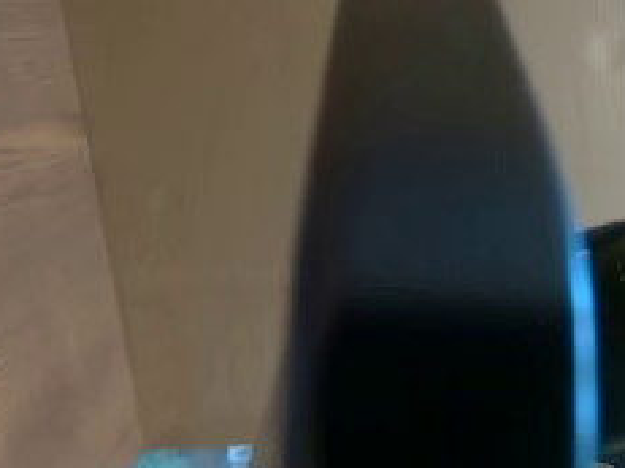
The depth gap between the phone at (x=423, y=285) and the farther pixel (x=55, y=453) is 82 cm.
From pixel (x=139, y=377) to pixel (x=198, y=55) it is 41 cm.
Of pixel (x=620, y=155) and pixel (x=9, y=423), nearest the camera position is pixel (x=9, y=423).
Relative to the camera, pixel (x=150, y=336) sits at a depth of 110 cm.
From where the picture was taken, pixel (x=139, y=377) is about 111 cm away.
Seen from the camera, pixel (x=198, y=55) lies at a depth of 100 cm.
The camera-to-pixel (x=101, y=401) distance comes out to 100 cm.
